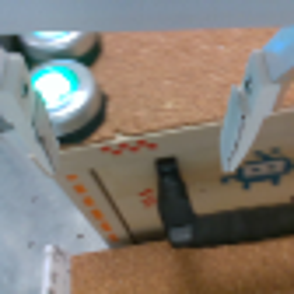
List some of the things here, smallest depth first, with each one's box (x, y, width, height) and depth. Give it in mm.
1. silver round button light: [32, 60, 73, 80], 292 mm
2. silver round button light: [21, 32, 77, 31], 331 mm

